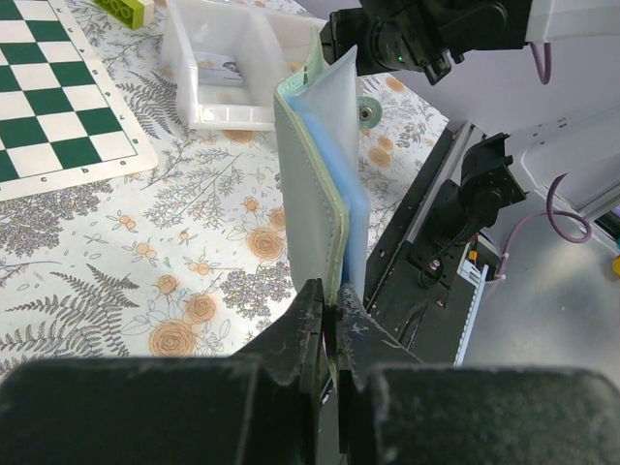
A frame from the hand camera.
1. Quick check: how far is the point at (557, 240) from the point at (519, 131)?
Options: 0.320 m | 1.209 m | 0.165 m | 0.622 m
0.320 m
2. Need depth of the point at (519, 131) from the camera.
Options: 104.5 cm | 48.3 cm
48.3 cm
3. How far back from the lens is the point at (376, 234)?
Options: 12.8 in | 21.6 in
21.6 in
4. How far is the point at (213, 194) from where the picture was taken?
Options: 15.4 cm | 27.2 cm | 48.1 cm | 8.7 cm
48.1 cm
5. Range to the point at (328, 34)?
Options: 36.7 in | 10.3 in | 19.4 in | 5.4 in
19.4 in
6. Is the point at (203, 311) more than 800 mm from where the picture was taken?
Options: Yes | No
No
